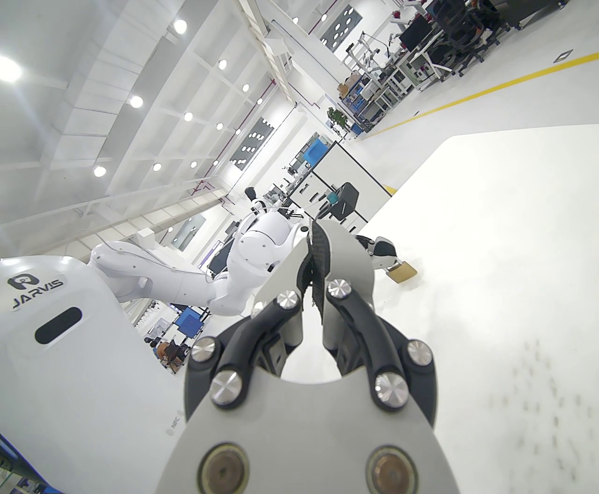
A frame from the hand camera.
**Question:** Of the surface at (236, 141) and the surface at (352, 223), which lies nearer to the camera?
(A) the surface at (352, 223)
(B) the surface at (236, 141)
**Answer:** A

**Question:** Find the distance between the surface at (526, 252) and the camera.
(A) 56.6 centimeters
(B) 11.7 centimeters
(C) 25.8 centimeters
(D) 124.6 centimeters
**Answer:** C

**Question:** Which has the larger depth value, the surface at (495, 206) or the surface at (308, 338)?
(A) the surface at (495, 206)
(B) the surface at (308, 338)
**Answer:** B

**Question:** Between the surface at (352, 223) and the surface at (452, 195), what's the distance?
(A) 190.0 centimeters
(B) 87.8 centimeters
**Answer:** A

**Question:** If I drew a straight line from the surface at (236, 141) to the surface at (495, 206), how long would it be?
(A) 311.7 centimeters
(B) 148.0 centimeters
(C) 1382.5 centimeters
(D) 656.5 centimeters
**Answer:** D

